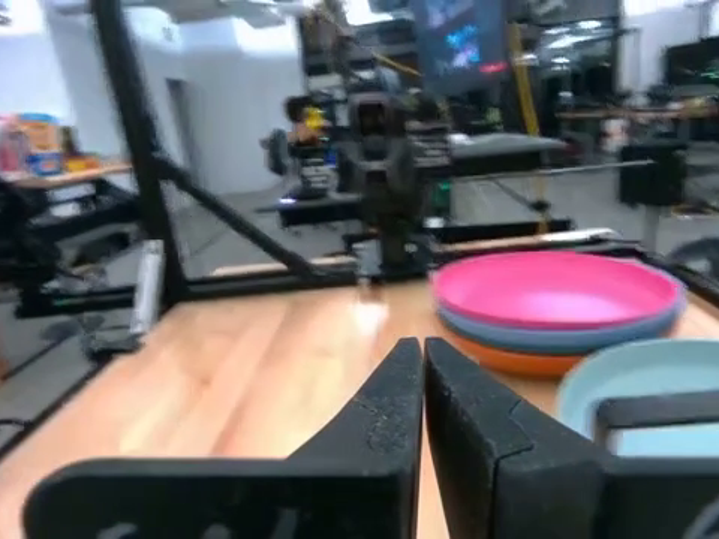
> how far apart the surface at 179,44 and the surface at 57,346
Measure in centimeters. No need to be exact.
369 cm or so.
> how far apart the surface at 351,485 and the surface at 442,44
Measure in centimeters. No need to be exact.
145 cm or so.
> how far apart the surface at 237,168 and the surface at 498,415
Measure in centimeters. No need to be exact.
553 cm or so.
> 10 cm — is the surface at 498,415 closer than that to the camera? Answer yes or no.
Yes
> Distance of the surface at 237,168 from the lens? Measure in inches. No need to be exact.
It's about 210 in away.
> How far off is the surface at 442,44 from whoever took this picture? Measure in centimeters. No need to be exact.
Looks like 132 cm.
